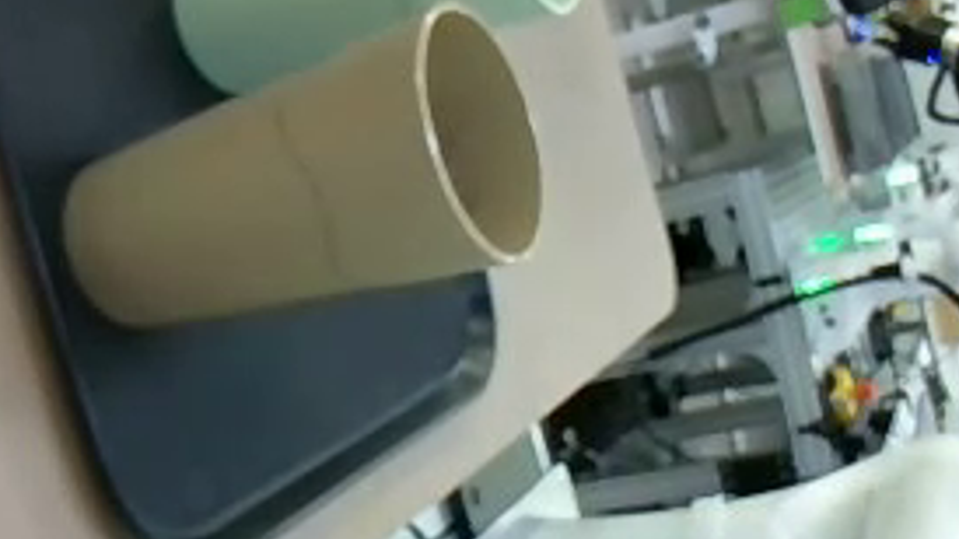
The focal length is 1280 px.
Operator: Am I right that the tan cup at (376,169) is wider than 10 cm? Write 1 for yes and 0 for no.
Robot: 0
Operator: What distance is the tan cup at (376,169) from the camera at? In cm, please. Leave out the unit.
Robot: 37.6
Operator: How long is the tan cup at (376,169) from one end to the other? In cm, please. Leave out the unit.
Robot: 16.7
